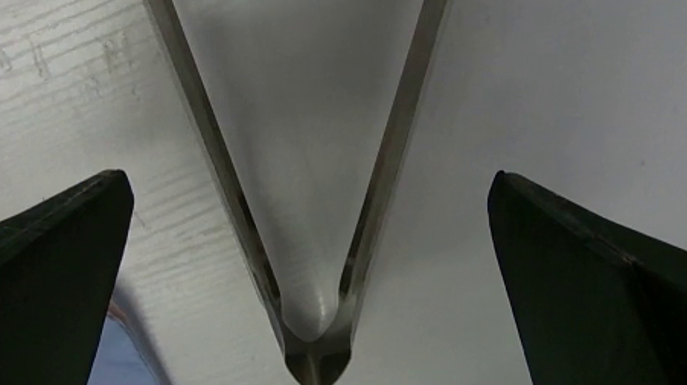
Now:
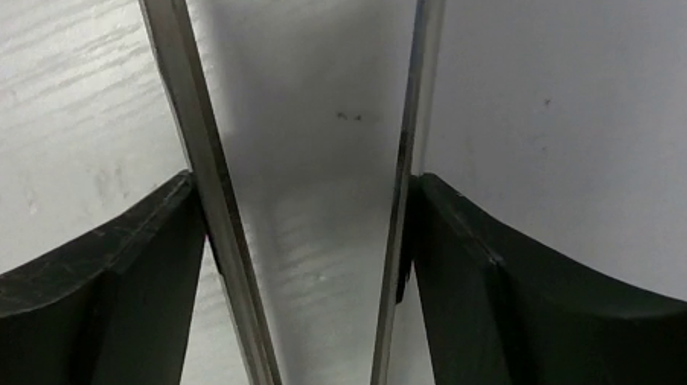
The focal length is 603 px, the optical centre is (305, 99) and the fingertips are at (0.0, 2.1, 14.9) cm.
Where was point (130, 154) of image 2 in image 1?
[136, 23]
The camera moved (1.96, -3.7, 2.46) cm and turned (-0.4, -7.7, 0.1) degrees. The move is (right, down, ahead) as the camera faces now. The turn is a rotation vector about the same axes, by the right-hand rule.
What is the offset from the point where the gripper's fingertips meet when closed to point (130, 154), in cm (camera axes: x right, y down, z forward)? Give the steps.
Same point in image 1: (136, 23)
Lens distortion: small
Without the rotation = (136, 23) rotated by (0.4, 7.7, -0.1) degrees = (220, 21)
Shift in y = 21 − 154 = -133 px
Pixels from centre = 21 − 99 = -78 px
Depth = (focal length × move down − pixels from centre × move ahead) ÷ shift = (603 × (-3.7) − (-78) × 2.46) ÷ (-133) = (-2231.1 − (-191.88)) ÷ (-133) = -2039.22 ÷ (-133) = 15.3 cm
Right of the camera = (x − centre x) × depth ÷ focal length = (130 − 305) × 15.3 ÷ 603 = -4.4 cm
Down from the camera = (y − centre y) × depth ÷ focal length = (154 − 99) × 15.3 ÷ 603 = 1.4 cm
Offset = (right, down, depth) − fingertips = (-4.4, 1.4, 15.3) − (0.0, 2.1, 14.9) = (-4.4, -0.7, 0.4) cm
Between the fingers? maybe
